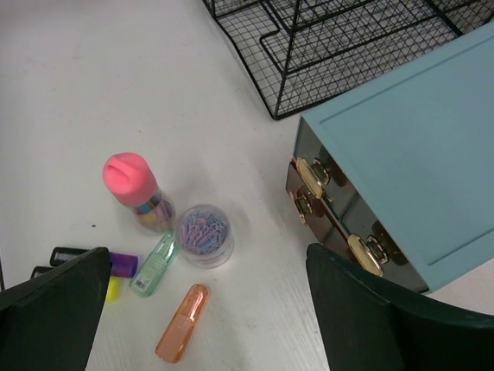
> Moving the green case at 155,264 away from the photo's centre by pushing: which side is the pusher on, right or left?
right
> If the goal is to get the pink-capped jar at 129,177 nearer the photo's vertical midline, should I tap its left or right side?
left
